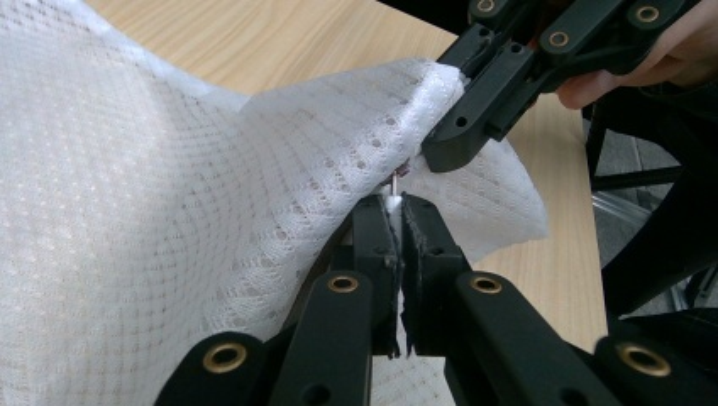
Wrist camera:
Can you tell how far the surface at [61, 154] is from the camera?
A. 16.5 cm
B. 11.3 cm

A. 16.5 cm

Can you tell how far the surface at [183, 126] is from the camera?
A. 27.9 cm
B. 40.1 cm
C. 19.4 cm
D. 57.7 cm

C. 19.4 cm

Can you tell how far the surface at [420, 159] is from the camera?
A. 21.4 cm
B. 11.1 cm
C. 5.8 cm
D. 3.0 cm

B. 11.1 cm

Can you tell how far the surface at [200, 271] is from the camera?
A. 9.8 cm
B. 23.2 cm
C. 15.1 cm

C. 15.1 cm

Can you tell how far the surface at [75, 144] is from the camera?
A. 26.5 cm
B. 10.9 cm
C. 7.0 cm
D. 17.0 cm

D. 17.0 cm

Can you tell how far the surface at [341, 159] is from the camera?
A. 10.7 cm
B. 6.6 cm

A. 10.7 cm

